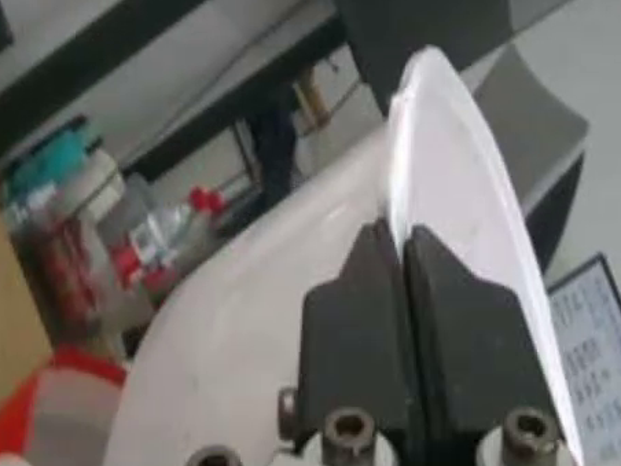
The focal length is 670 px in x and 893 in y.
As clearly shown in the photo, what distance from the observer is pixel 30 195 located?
1.02 m

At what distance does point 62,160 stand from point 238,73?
14.80 inches

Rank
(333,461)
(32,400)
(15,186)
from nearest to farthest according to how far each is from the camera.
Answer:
(333,461) < (32,400) < (15,186)

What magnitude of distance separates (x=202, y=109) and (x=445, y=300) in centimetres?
127.2

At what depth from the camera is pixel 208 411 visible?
0.514ft

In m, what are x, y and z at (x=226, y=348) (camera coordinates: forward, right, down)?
(0.162, -0.020, 0.021)

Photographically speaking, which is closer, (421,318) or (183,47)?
(421,318)

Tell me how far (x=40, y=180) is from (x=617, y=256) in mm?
1992

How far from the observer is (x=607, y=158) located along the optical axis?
2349mm

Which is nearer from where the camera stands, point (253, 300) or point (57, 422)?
point (253, 300)

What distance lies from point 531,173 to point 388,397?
1.41 m

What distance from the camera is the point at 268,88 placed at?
52.94 inches

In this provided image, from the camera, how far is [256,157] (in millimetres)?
1788

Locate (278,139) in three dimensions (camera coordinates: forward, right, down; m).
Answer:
(1.788, -0.083, -0.185)

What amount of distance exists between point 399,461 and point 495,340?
0.082 feet

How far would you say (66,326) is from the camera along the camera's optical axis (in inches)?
39.95

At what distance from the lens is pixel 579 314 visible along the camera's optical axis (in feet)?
7.48

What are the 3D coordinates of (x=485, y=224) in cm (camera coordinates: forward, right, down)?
(22.3, 5.9, -0.2)

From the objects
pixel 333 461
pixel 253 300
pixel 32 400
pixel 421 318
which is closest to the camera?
pixel 333 461

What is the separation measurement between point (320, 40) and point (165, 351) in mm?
1173

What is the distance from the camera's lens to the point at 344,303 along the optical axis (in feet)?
0.38

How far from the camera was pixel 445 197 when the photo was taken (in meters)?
0.21
